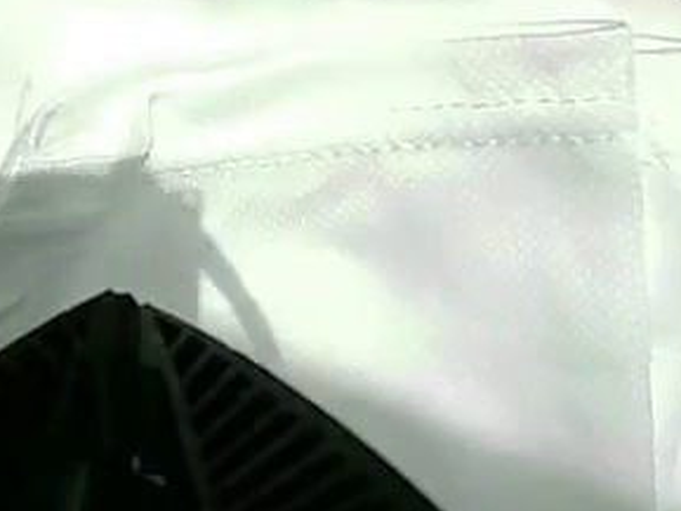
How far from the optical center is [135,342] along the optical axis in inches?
4.58

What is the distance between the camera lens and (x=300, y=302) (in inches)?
5.89

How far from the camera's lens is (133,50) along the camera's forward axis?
5.69 inches

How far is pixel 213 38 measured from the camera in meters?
0.146

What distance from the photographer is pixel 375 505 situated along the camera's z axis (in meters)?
0.090

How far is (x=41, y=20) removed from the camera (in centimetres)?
14.3

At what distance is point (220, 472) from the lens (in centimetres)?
9.3

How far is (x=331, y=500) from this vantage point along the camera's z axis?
3.56 inches
